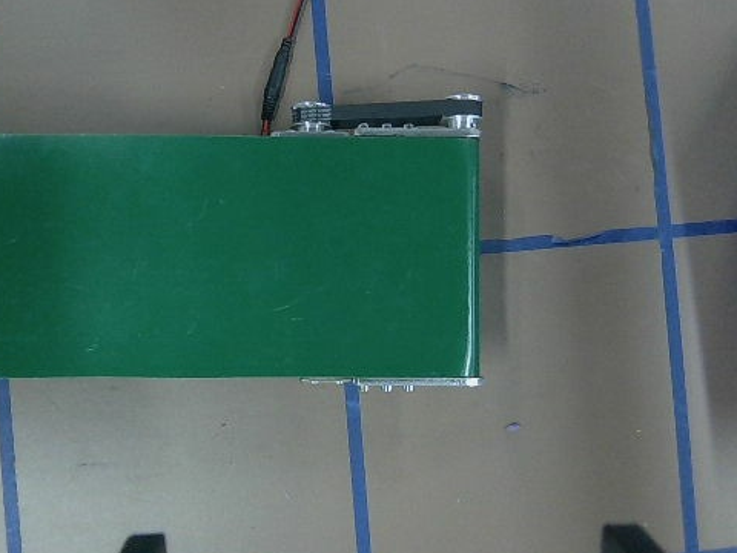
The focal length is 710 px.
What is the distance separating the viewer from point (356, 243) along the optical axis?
17.45 inches

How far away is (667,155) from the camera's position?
1.756ft

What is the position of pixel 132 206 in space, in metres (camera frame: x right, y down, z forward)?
(-0.145, -0.043, 0.431)

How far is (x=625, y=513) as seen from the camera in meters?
0.529

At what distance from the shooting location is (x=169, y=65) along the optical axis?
1.645 feet

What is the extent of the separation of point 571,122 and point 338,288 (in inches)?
8.83

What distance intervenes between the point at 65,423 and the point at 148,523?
92 mm

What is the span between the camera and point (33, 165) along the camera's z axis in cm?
42.6

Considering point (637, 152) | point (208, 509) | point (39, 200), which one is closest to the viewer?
point (39, 200)

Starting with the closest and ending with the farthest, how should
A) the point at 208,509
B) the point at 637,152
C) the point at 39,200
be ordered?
the point at 39,200 < the point at 208,509 < the point at 637,152

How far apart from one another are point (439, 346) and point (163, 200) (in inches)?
7.65

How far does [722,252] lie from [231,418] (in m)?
0.380

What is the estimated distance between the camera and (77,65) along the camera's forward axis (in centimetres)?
49.5

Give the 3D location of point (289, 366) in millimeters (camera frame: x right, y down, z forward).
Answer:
(-49, 56, 437)

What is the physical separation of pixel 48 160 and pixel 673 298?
44.3 centimetres

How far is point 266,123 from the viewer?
0.503 metres

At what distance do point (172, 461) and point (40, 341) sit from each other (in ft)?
0.435

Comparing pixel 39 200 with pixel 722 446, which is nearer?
pixel 39 200

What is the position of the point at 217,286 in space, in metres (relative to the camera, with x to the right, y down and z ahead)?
(-0.094, 0.006, 0.435)

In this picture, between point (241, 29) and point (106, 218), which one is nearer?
point (106, 218)

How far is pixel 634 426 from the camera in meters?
0.531

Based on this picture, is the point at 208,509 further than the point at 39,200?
Yes

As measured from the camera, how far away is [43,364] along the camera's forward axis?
0.425m
